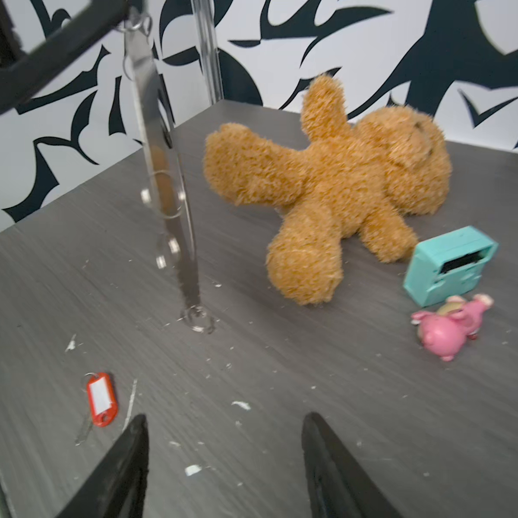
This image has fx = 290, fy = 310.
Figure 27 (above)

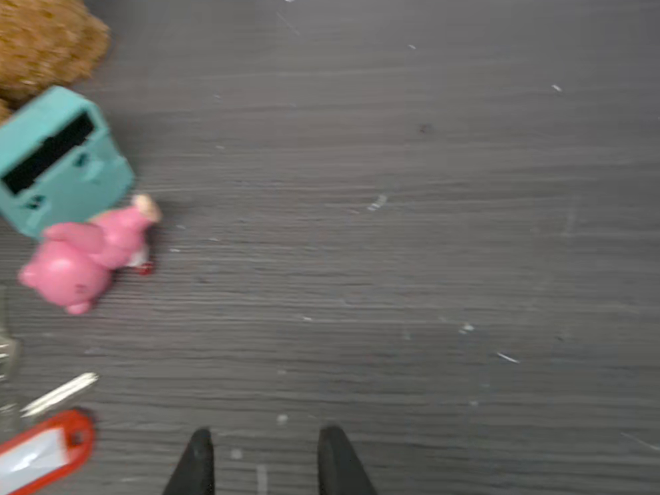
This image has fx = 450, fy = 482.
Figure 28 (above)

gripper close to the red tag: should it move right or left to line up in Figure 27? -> left
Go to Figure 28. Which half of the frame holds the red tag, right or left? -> left
